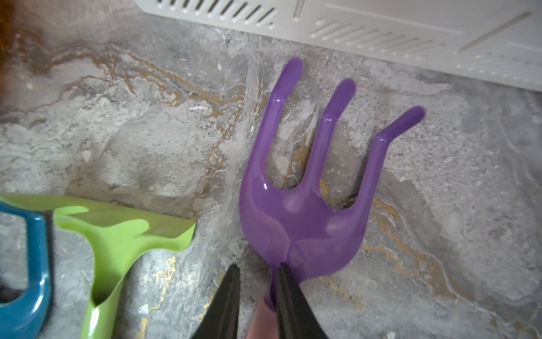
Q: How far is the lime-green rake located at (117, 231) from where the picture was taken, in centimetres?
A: ~9.6 centimetres.
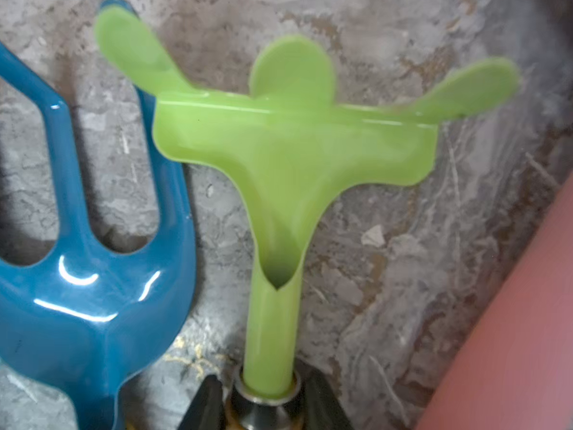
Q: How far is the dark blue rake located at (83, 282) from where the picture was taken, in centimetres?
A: ~9.6 centimetres.
